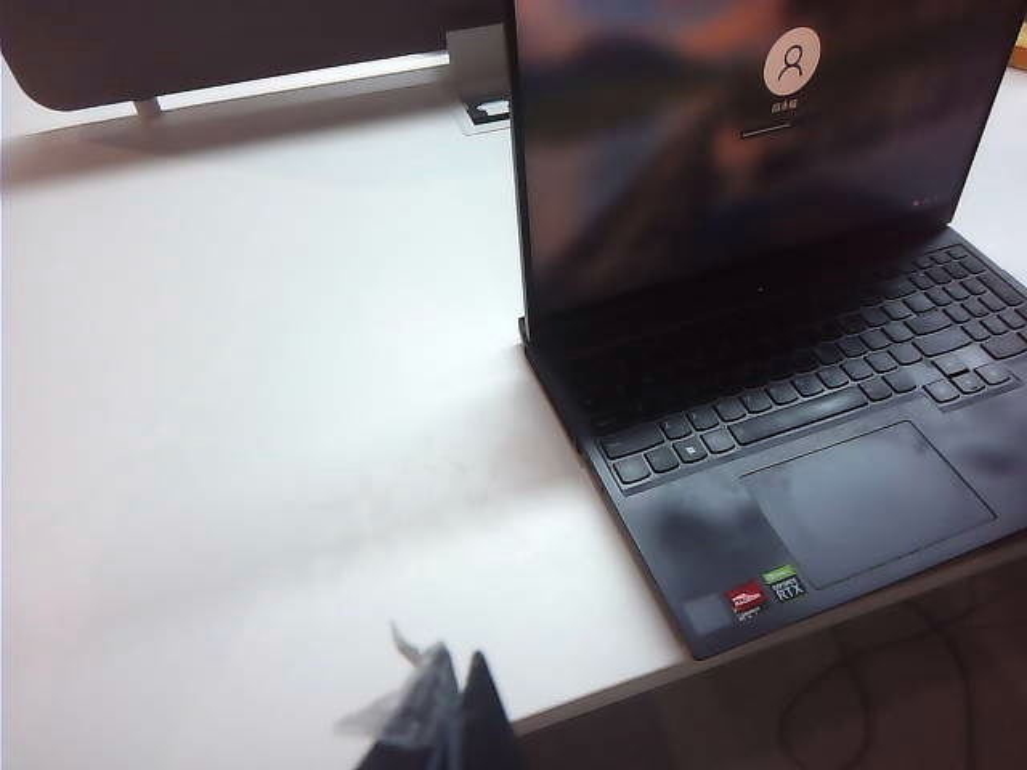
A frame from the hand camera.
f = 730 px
Estimate the distance from the camera to the touchpad seen at column 857, row 504.
Options: 0.601 m | 0.415 m
0.415 m
The touchpad seen at column 857, row 504 less wide than 0.1 m?
Options: Yes | No
Yes
